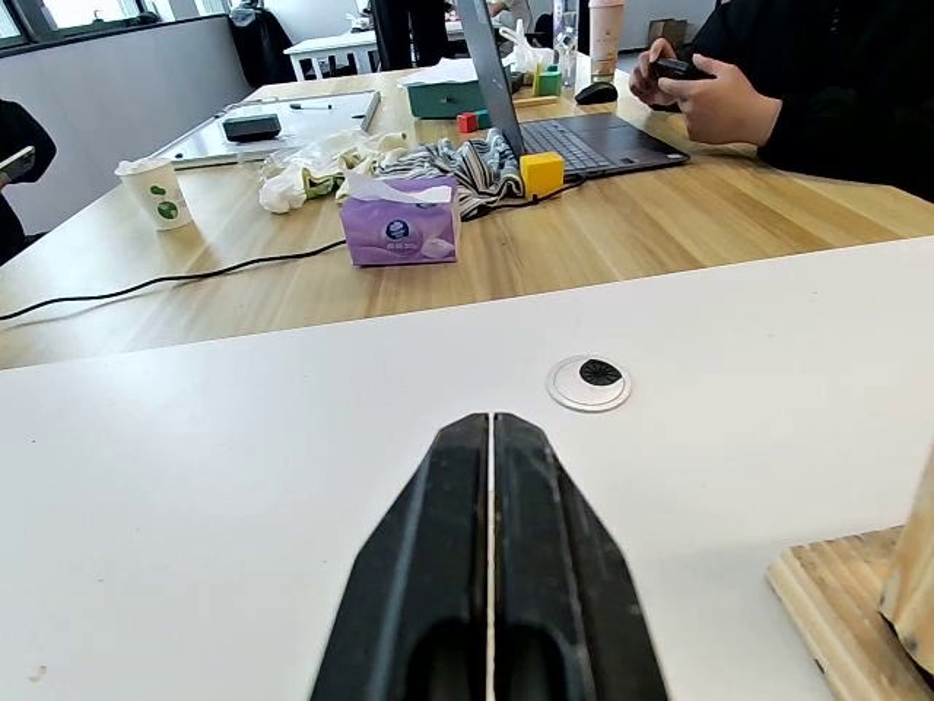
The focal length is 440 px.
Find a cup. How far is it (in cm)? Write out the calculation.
Location: (151, 178)
Edge pixels: (140, 203), (175, 178)
Size in pixels = √((175 − 140)² + (203 − 178)²) = 43 px
Real size ≈ 5.6 cm
Distance from the camera = focal length × real size ÷ size in pixels = 440 × 5.6 ÷ 43 = 57.3 cm
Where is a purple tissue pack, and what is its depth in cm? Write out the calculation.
Location: (400, 222)
Edge pixels: (342, 219), (458, 219)
Size in pixels = 458 − 342 = 116 px
Real size ≈ 11.9 cm
Distance from the camera = focal length × real size ÷ size in pixels = 440 × 11.9 ÷ 116 = 45.1 cm
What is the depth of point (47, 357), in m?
0.408
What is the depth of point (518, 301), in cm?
39.7
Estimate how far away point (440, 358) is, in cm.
34.9
